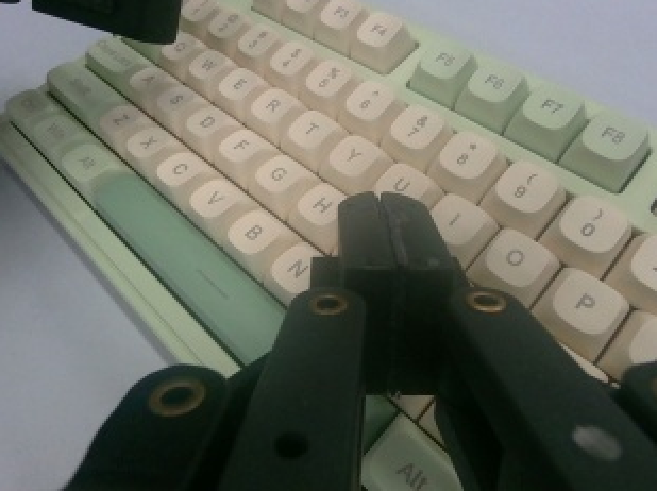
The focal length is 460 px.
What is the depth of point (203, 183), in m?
0.145
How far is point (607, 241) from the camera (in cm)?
11.4
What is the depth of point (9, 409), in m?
0.143
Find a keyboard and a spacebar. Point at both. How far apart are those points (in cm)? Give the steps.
Keyboard: at (192, 145), depth ≈ 16.1 cm
Spacebar: at (222, 296), depth ≈ 12.5 cm
Difference in the image plane ≈ 5.2 cm
Depth difference = 16.1 − 12.5 = 3.6 cm
Total distance = √(difference in the image plane² + depth difference²) = √(5.2² + 3.6²) = 6.3 cm
